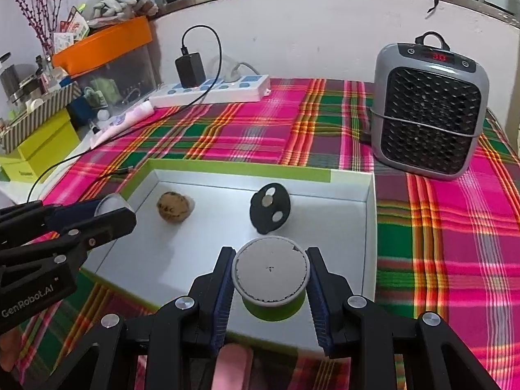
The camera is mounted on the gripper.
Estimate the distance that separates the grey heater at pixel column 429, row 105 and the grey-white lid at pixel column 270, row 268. 0.198 m
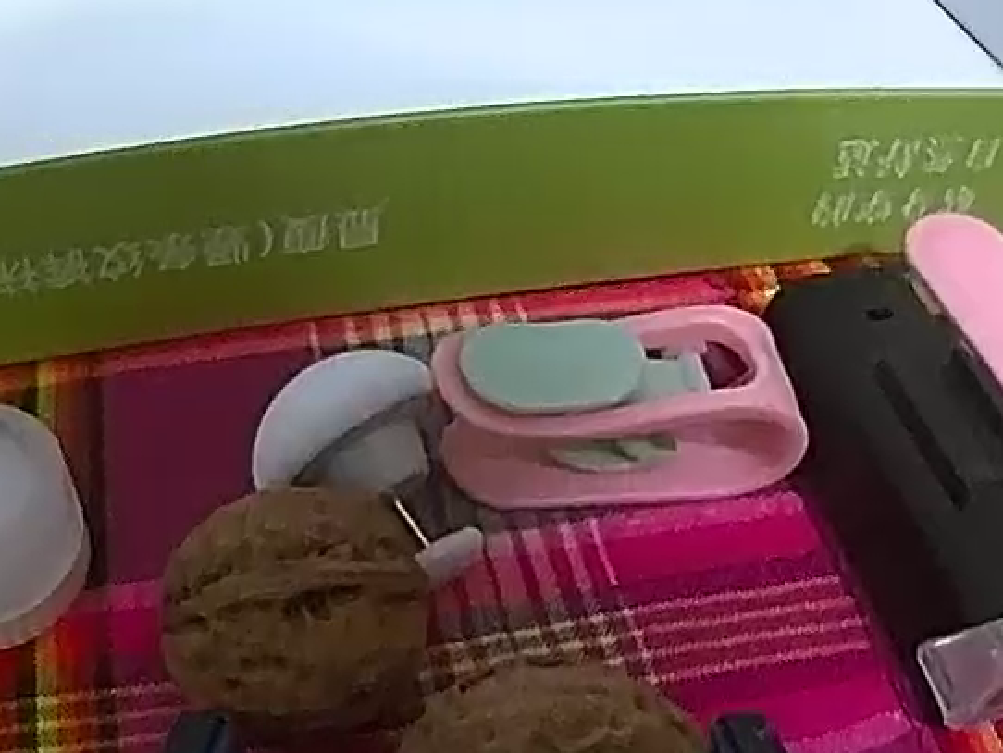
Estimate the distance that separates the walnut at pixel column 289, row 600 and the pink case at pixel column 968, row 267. 0.109 m
